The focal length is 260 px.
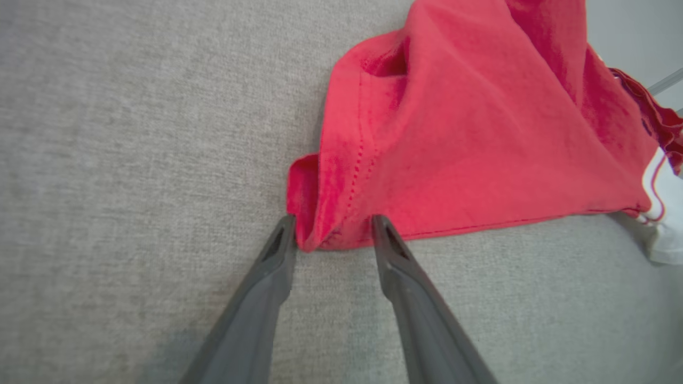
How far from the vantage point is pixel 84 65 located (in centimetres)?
8.8

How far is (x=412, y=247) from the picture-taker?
117 mm

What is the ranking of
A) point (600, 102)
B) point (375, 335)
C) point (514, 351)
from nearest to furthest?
point (375, 335), point (514, 351), point (600, 102)

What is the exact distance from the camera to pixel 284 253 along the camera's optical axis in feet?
0.265

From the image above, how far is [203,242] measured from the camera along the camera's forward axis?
8.4cm

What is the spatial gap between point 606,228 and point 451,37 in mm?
187

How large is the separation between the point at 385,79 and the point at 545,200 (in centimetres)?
12.3

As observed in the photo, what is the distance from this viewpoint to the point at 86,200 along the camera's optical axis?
75 millimetres

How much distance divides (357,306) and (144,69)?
0.117 metres

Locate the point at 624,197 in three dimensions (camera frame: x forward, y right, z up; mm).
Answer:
(187, 212, -8)

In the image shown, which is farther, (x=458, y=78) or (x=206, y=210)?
(x=458, y=78)

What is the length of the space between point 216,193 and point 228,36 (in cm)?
7.4

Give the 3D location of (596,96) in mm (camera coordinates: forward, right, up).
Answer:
(217, 220, 77)

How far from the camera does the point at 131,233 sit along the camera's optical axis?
77 millimetres

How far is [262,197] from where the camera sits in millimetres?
96

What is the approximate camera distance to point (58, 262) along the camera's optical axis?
69 mm

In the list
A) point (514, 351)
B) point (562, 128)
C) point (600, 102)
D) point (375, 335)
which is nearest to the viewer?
point (375, 335)

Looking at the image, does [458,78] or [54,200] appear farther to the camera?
[458,78]

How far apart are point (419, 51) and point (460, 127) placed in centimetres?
4.1

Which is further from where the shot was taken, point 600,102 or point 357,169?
point 600,102

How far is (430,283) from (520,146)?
0.135 meters

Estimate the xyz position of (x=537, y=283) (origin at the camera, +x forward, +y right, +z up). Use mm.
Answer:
(142, 109, -53)

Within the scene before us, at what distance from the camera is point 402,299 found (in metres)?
0.072
